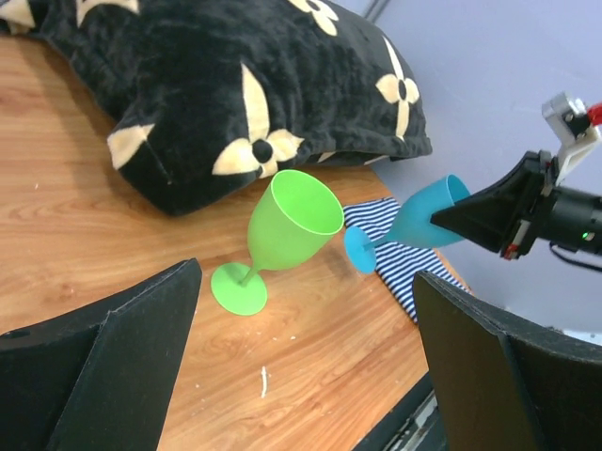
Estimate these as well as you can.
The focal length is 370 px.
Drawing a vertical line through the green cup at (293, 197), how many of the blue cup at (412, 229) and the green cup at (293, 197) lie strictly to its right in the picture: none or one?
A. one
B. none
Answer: A.
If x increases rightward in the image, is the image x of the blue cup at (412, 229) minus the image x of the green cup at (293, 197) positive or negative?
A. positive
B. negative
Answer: A.
